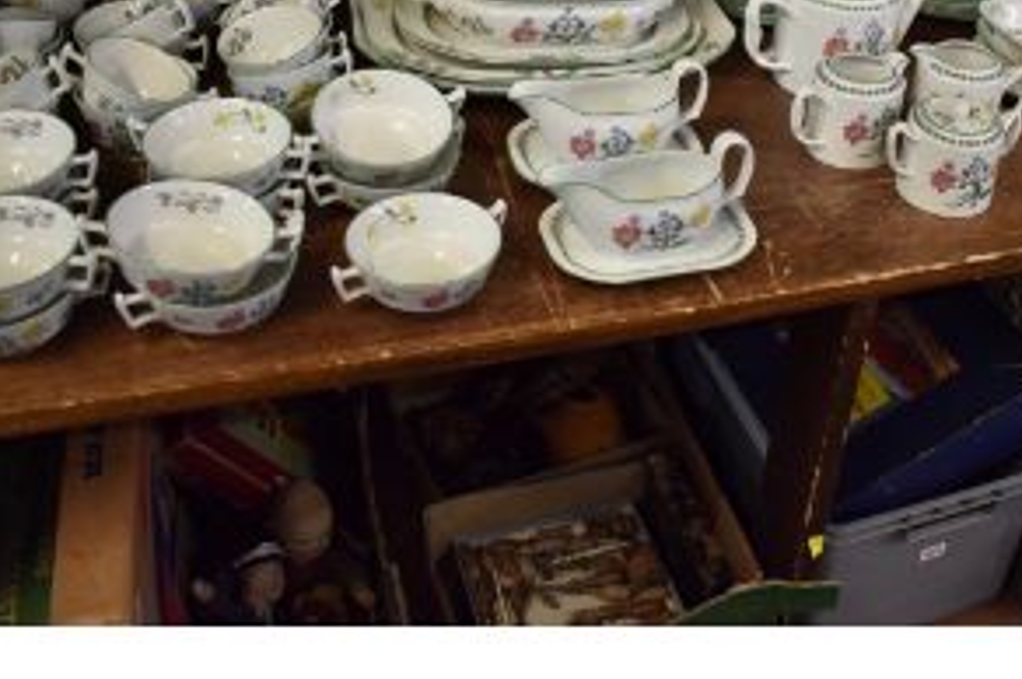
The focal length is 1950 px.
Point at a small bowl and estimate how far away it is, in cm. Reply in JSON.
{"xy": [197, 239], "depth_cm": 164.8}
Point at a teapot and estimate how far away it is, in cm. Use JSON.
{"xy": [831, 15], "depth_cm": 186.7}
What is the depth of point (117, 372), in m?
1.55
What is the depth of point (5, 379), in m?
1.53
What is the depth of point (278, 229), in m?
1.66
